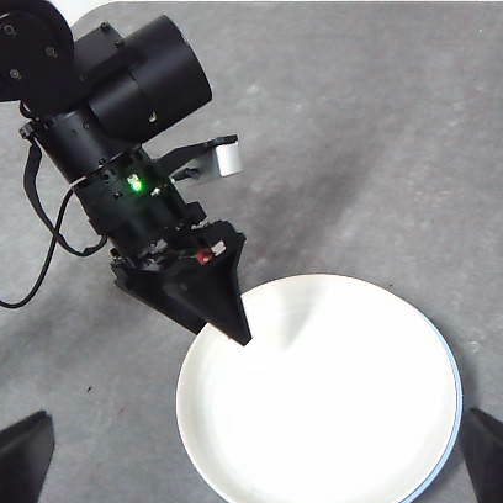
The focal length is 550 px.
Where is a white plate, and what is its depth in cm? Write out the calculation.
Position in the image: (318, 425)
Endpoints: (195, 341), (442, 464)
Apparent size = √((442 − 195)² + (464 − 341)²) = 276 px
Real size ≈ 20.9 cm
Depth = focal length × real size ÷ apparent size = 550 × 20.9 ÷ 276 = 41.6 cm
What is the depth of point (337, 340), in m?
0.453
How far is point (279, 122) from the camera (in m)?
0.651
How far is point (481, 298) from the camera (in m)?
0.450
